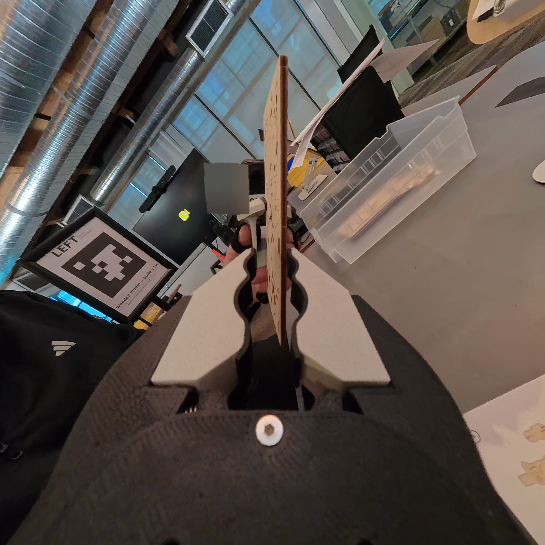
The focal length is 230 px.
[request] distance from camera to the point at <262, 122>? (Unit: m) No need to be exact. Just the number.
[reply] 4.6
[request] What's the camera-distance offset of the point at <140, 54> beyond the white instruction page at pixel <507, 457>? (Unit: m) No need to be exact. Just the number.
[reply] 2.5
[request] Work out how far the point at <26, 483> is from the camera's viewpoint. (Unit: m) No need to be exact. Just the number.
[reply] 0.2
[request] Quick one: depth of the point at <215, 243>? (Unit: m) No need to be exact. Just the number.
[reply] 4.8
[request] Work out how far the point at <264, 45> is from the camera's viewpoint. (Unit: m) No need to be exact. Just the number.
[reply] 4.1
[request] Estimate how far from the lens the point at <397, 88> is. (Unit: m) No need to be exact. Just the number.
[reply] 4.1
[request] Less than 0.2 m between the lens and the point at <455, 297>?
[reply] No.
[request] Any idea how far the white instruction page at pixel <507, 457> is from the point at <264, 45>? (Unit: m) No need to be exact. Just the number.
[reply] 5.8
